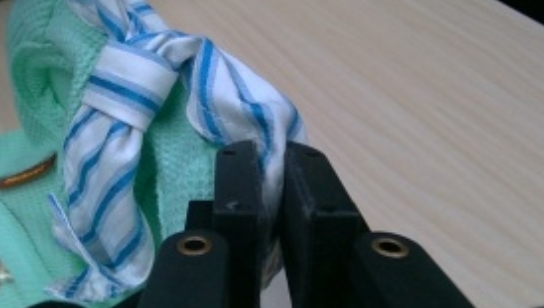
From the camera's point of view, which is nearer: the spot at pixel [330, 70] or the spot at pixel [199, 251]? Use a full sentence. Between the spot at pixel [330, 70] and the spot at pixel [199, 251], the one closer to the camera is the spot at pixel [199, 251].
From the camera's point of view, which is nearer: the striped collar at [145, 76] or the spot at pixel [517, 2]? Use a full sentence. Between the striped collar at [145, 76] and the spot at pixel [517, 2], the one closer to the camera is the striped collar at [145, 76].
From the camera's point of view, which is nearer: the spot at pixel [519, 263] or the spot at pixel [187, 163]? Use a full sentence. Between the spot at pixel [519, 263] and the spot at pixel [187, 163], the one closer to the camera is the spot at pixel [187, 163].
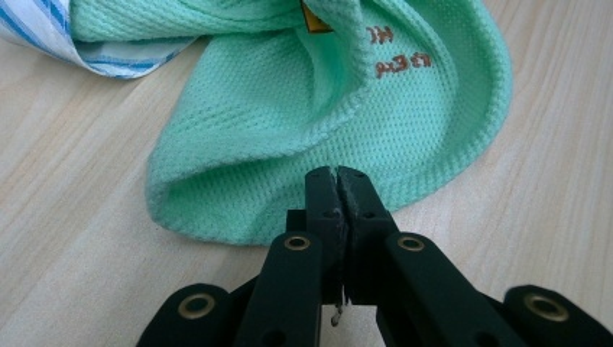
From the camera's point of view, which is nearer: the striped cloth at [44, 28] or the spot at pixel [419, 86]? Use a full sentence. Between the striped cloth at [44, 28] and the spot at pixel [419, 86], the one closer to the camera is the striped cloth at [44, 28].
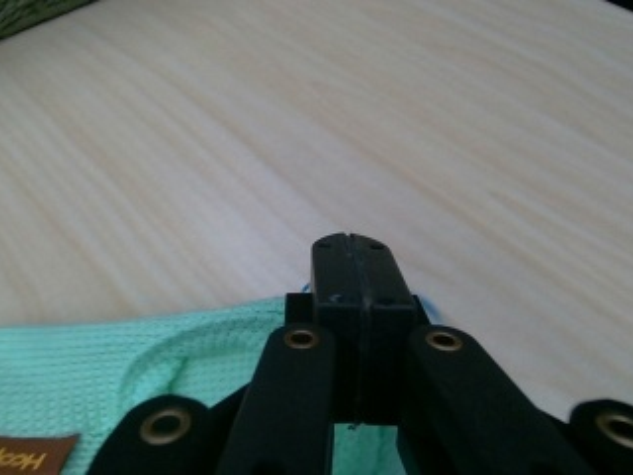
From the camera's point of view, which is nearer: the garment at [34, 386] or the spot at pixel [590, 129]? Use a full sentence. Between the garment at [34, 386] and the spot at pixel [590, 129], the one closer to the camera is the garment at [34, 386].
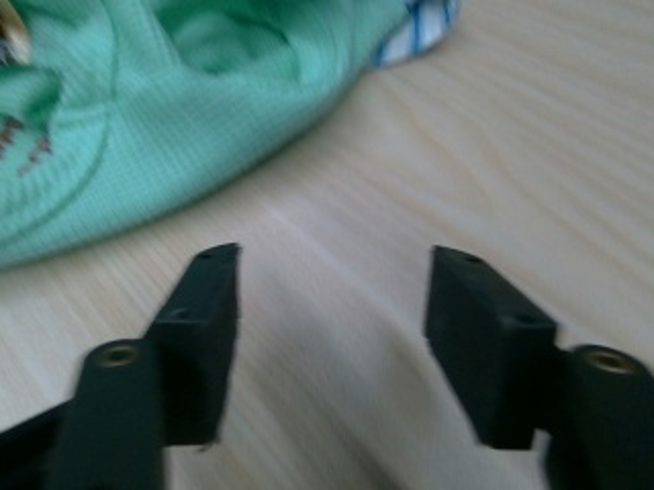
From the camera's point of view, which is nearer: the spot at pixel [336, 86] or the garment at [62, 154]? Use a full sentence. Between the spot at pixel [336, 86] and the garment at [62, 154], the one closer to the camera is the garment at [62, 154].
